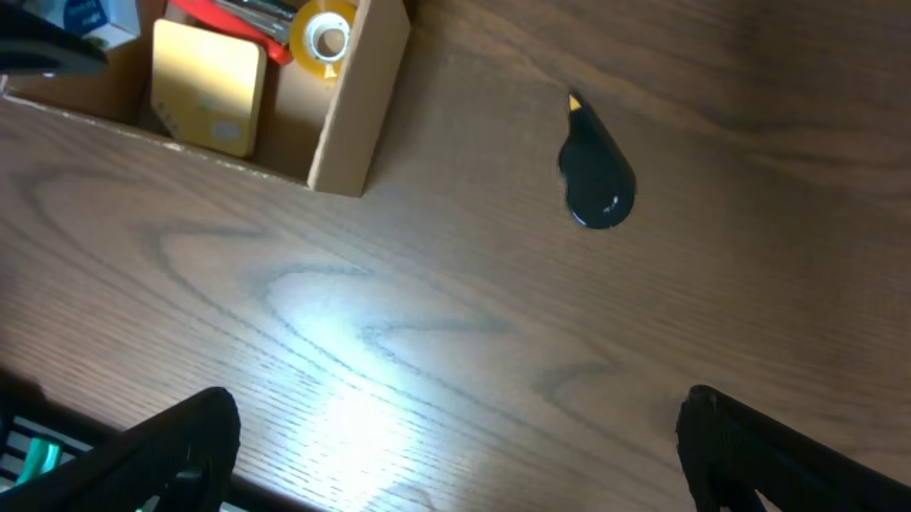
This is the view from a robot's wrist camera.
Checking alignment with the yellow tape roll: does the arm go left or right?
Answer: Left
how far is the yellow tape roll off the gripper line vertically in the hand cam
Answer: Up 8.1 centimeters
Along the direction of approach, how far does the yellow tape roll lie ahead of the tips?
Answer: Approx. 29.4 centimeters
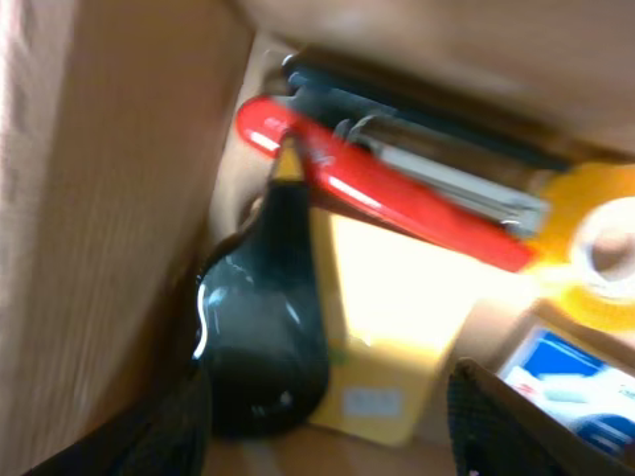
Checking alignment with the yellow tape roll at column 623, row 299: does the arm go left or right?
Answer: Right
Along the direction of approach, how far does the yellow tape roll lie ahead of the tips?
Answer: Approx. 5.0 centimeters
